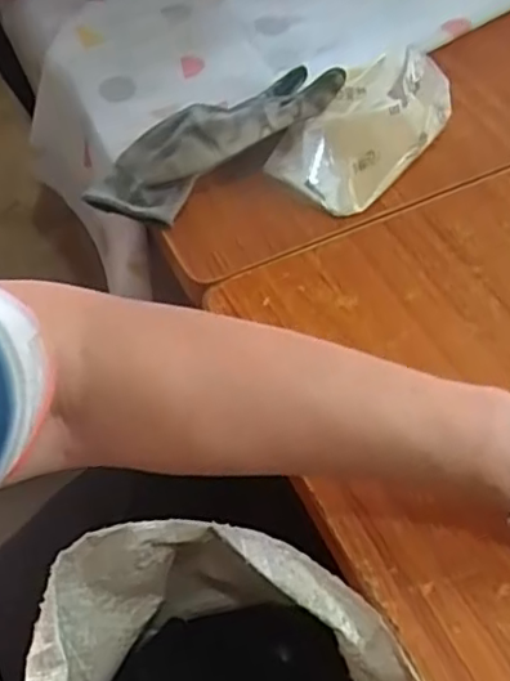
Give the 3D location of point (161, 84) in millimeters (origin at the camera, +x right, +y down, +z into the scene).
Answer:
(-82, -226, 641)

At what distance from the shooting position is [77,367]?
11.66 inches

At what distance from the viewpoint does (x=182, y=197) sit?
0.564m

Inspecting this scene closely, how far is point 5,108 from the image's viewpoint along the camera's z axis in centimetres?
81.6

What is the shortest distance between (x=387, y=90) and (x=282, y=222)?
134mm

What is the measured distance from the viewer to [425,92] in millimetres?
568

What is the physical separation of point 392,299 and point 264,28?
31.9cm

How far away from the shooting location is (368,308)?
1.671ft

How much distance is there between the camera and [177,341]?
32.1 cm

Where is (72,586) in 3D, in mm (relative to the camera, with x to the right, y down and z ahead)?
(-102, 136, 406)

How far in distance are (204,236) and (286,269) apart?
7.2 cm

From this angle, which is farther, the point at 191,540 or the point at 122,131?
the point at 122,131

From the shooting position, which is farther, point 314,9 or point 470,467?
point 314,9

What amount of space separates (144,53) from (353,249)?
0.960ft

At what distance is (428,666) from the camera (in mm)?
377

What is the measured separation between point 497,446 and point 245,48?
1.508 ft

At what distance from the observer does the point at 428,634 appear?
15.24 inches

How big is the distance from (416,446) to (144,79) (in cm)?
44.9

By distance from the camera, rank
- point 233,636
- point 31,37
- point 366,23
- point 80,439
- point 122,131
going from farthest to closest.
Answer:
point 31,37
point 366,23
point 122,131
point 233,636
point 80,439

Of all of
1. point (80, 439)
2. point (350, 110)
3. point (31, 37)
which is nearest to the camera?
point (80, 439)

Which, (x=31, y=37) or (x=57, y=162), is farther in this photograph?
(x=31, y=37)

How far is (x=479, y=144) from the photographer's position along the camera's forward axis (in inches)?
23.94

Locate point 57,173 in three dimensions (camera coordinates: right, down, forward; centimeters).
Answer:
(-19.4, -16.4, 71.0)
